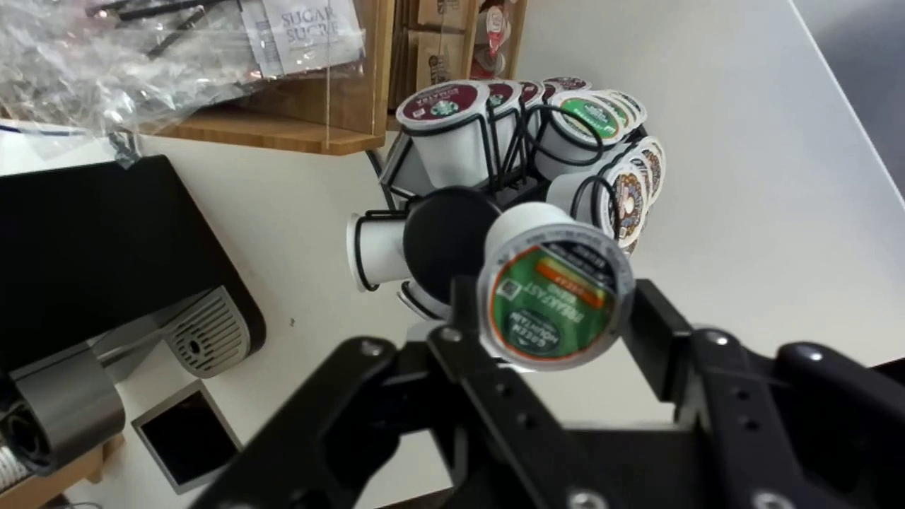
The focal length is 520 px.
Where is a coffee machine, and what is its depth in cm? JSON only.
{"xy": [107, 241], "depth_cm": 67.1}
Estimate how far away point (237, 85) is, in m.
0.312
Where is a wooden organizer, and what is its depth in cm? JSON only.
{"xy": [339, 138], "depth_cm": 33.5}
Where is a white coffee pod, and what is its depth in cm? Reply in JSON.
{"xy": [551, 293], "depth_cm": 16.0}
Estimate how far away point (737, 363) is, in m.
0.114
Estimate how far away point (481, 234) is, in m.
0.273
